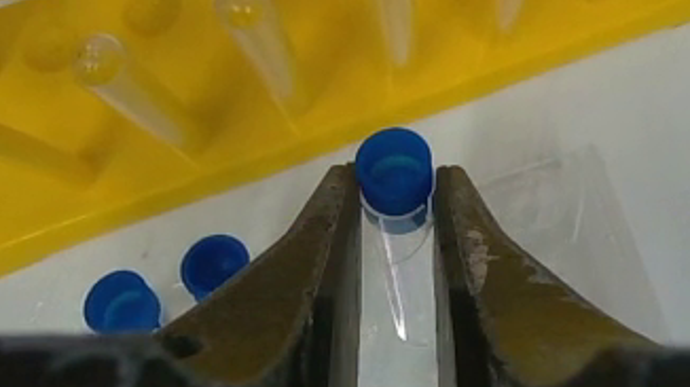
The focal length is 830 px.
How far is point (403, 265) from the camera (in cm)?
23.3
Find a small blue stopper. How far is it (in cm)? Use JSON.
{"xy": [216, 259], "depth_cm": 16.2}
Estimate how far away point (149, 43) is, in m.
0.247
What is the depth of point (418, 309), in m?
0.234
